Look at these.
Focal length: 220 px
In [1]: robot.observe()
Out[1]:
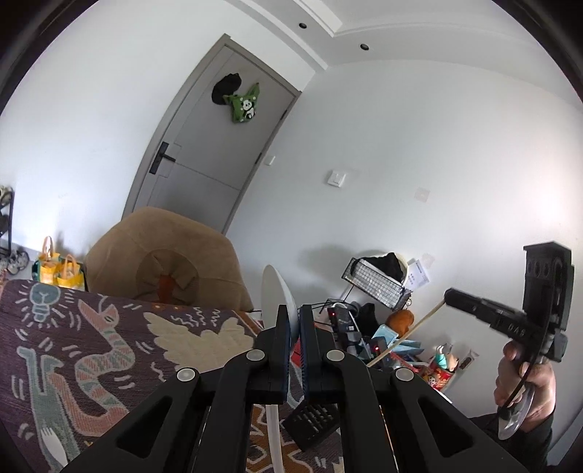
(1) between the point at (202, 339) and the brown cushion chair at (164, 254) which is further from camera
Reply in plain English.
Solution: The brown cushion chair at (164, 254) sits farther back.
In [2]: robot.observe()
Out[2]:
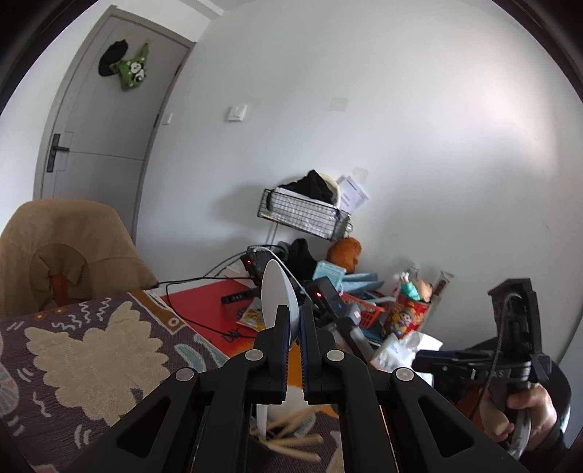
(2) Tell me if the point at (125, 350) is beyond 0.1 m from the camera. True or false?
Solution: true
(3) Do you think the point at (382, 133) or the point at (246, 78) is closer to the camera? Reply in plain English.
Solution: Looks like the point at (382, 133).
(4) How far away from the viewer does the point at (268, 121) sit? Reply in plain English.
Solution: It's roughly 0.79 m from the lens.
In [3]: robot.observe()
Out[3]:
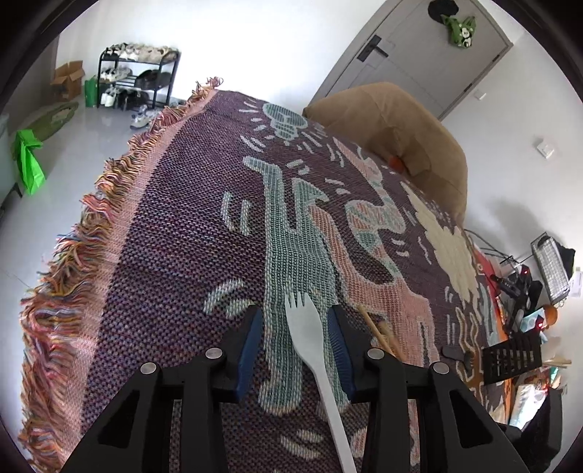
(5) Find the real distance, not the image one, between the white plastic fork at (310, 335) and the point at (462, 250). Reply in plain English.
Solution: That's roughly 0.44 m.
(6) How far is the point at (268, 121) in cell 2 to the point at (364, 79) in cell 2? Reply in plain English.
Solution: Best guess: 0.42 m.
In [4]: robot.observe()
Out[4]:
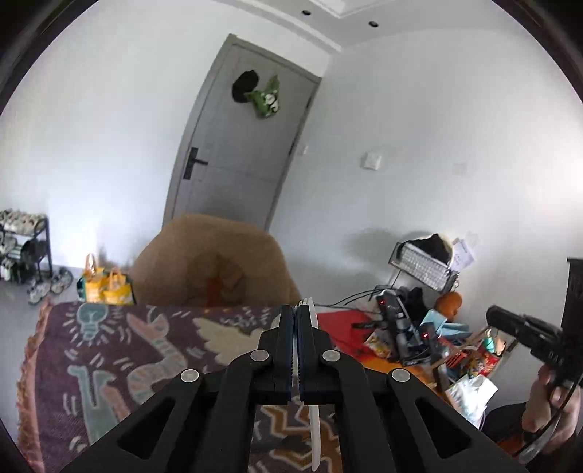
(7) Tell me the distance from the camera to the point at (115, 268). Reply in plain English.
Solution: Depth: 1.29 m.
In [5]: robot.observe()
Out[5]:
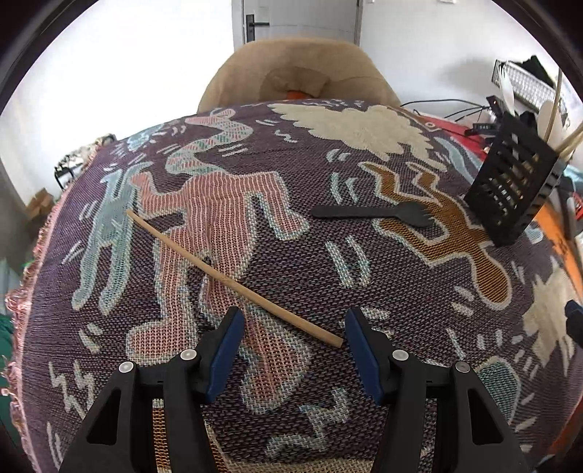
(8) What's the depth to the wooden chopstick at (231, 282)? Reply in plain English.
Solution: That's 0.13 m.
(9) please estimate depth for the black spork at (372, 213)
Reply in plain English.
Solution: Approximately 0.17 m.
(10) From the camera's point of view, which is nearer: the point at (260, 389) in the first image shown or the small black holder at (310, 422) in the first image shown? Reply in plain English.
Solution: The point at (260, 389) in the first image shown is nearer.
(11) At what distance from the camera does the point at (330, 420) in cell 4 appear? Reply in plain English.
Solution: I'd say 0.31 m.
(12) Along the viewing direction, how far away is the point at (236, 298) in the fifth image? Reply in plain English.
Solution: The point at (236, 298) in the fifth image sits about 0.13 m away.
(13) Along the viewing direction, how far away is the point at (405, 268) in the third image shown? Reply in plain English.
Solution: 0.24 m, roughly.
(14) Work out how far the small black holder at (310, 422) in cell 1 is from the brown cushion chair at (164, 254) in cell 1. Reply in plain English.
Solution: 0.58 m or so.
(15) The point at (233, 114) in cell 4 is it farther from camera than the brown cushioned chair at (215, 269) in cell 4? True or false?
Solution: true
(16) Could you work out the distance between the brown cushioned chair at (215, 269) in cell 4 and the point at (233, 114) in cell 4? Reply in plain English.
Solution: Looks like 1.18 m.
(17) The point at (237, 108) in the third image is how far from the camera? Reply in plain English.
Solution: Maybe 0.24 m.
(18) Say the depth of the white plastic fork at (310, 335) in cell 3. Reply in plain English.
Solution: Close to 0.14 m.
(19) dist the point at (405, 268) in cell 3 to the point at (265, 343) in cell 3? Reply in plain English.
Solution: It comes to 0.19 m.
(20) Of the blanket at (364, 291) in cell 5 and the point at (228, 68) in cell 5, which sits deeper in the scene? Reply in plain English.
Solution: The point at (228, 68) in cell 5 is more distant.
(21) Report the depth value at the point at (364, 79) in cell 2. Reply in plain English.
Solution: Around 0.60 m.
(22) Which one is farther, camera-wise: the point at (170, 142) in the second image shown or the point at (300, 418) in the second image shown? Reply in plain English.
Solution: It's the point at (170, 142) in the second image shown.
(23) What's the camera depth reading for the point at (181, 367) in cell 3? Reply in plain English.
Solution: Approximately 0.07 m.
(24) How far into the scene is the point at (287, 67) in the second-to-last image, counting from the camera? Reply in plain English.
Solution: The camera is 1.26 m from the point at (287, 67) in the second-to-last image.
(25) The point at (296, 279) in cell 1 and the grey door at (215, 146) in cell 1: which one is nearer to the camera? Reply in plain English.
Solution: The point at (296, 279) in cell 1 is in front.
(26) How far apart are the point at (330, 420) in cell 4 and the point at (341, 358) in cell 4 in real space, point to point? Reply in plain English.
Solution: 0.35 m
